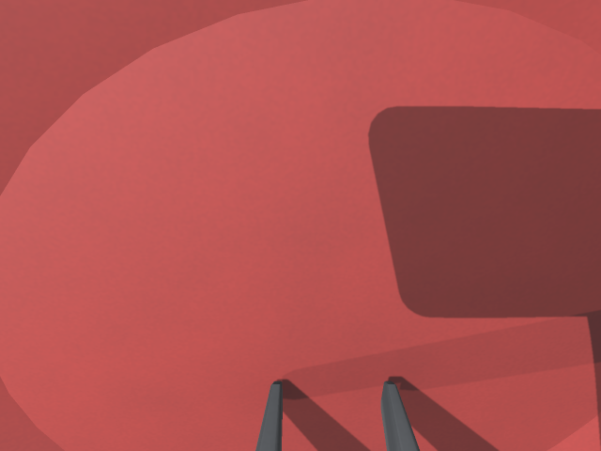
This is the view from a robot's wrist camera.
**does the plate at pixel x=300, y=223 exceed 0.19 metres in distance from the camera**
no

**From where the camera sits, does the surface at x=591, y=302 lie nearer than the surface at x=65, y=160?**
no

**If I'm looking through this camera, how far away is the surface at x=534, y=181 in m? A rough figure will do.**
0.08

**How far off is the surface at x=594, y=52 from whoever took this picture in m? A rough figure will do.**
0.07

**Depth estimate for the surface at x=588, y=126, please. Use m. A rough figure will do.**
0.07

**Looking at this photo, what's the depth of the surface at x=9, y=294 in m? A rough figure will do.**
0.08

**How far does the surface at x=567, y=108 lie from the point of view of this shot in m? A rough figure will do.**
0.07

